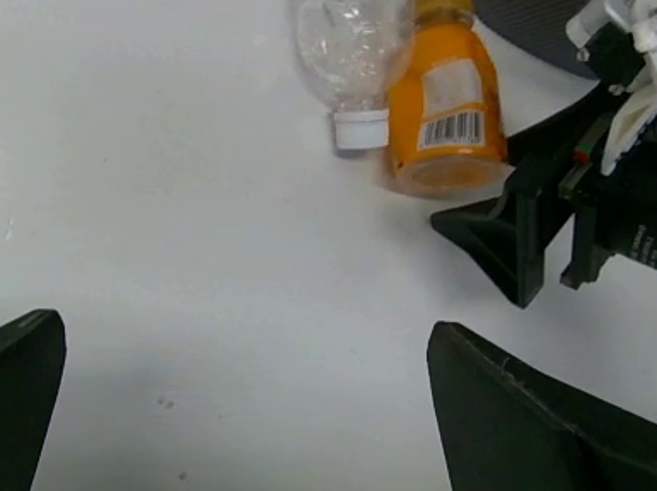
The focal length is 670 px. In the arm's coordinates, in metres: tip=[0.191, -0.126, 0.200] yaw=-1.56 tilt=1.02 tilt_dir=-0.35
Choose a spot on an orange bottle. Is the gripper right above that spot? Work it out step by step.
Orange bottle: at (449, 149)
Where the gripper would land: (56, 306)
Error right in the picture ≈ 0.189 m
Error up in the picture ≈ 0.084 m
Picture right, in the arm's axes = (cos(yaw), sin(yaw)) = (cos(-1.56), sin(-1.56)) = (0.011, -1.000)
Picture up, in the arm's axes = (-sin(yaw), cos(yaw)) = (1.000, 0.011)
Move = error right × picture right + error up × picture up = 0.189 × (0.011, -1.000) + 0.084 × (1.000, 0.011) = (0.086, -0.188) m
Goal = tip + move = (0.191, -0.126) + (0.086, -0.188) = (0.277, -0.314) m
Distance to move = √(0.086² + (-0.188)²) = 0.207 m
Lined up (within 0.02 m)? 0.207 ≥ 0.02, so no
